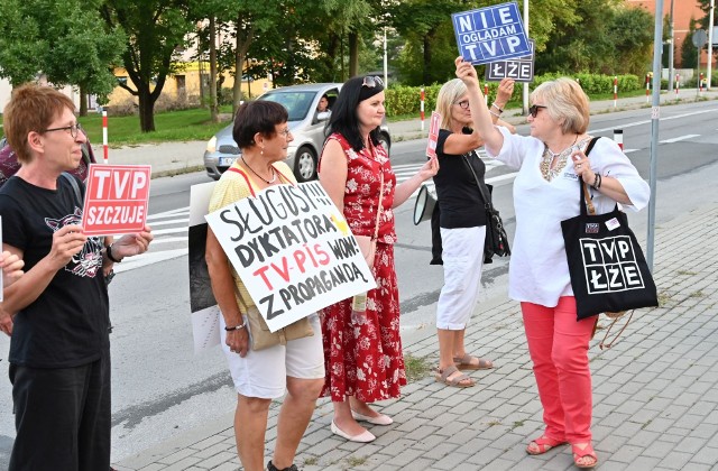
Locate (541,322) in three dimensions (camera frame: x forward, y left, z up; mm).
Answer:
(4938, -921, -439)

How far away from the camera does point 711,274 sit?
9.11 m

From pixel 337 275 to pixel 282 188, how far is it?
456 mm

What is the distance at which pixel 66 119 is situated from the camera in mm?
3525

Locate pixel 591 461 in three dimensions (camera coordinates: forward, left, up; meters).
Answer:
(4.68, -1.12, -1.08)

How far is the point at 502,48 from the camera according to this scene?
246 inches

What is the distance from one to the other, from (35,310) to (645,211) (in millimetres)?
11311

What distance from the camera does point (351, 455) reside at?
4.99m

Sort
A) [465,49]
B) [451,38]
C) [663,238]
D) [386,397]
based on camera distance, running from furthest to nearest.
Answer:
1. [451,38]
2. [663,238]
3. [465,49]
4. [386,397]

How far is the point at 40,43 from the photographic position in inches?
936

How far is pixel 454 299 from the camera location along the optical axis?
6.17 meters

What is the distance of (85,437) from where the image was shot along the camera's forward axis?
3.68 meters

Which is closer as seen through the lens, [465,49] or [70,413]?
[70,413]

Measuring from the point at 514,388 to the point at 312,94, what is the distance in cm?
1312

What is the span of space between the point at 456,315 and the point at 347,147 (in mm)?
1631

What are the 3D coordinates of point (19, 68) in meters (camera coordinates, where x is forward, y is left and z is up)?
(23.56, 8.18, 4.02)

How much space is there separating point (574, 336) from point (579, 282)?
27 centimetres

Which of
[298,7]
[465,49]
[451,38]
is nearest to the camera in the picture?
[465,49]

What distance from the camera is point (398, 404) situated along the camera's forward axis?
577 centimetres

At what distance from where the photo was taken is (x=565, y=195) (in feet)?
15.5

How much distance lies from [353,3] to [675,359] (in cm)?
2654

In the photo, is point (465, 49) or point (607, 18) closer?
point (465, 49)

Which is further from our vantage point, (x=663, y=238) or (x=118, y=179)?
(x=663, y=238)
